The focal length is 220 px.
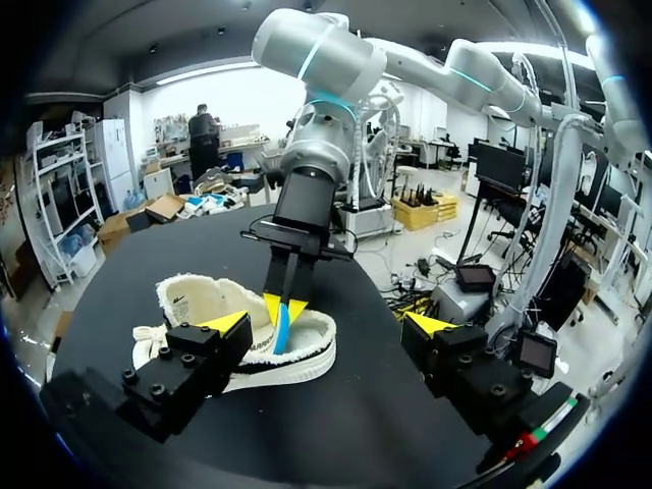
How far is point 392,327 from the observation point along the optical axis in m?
0.27

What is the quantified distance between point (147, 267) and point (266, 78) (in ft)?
15.14

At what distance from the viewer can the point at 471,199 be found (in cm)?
324.2

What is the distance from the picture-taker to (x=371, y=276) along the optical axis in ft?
5.04

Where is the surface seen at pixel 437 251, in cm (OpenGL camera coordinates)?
(101.6, -11.4, -181.5)

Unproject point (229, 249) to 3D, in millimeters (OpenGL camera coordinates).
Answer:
(-216, -23, -439)

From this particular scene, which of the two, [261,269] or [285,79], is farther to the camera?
[285,79]

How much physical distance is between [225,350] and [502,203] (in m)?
2.52

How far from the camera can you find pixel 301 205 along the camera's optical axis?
23.7 centimetres

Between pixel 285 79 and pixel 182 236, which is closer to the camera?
pixel 182 236

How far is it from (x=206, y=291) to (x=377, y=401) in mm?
211

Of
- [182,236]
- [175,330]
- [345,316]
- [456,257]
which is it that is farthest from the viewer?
[456,257]

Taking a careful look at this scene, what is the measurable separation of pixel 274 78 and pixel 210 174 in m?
3.54

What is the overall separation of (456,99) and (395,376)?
0.52 meters

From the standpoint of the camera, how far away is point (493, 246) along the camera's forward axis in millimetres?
1876

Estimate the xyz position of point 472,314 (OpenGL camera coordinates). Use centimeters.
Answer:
(69.5, -36.4, -82.2)

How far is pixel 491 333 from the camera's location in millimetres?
743

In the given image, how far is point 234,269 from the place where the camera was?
1.237 feet

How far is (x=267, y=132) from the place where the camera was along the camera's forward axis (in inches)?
158.13

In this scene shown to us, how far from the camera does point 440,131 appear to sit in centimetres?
518.6

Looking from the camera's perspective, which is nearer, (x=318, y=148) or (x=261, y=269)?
(x=318, y=148)

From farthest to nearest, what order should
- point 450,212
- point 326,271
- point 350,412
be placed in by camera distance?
1. point 450,212
2. point 326,271
3. point 350,412

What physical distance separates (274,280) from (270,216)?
0.39 m
